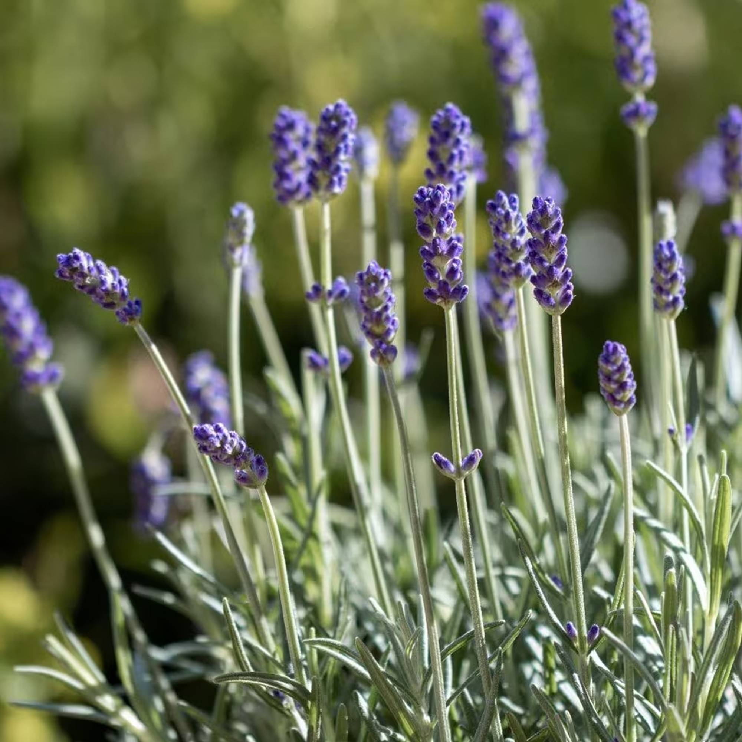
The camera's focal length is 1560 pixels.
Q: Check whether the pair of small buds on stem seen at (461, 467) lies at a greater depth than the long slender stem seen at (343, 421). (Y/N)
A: N
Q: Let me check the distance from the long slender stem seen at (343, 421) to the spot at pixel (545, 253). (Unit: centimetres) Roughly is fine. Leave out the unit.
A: 12
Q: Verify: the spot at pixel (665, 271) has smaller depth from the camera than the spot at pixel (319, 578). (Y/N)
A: Y
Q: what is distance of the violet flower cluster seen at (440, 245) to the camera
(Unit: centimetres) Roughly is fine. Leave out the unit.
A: 44
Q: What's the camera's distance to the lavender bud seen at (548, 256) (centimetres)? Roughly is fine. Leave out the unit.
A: 43
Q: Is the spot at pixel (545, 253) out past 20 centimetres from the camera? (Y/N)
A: Y
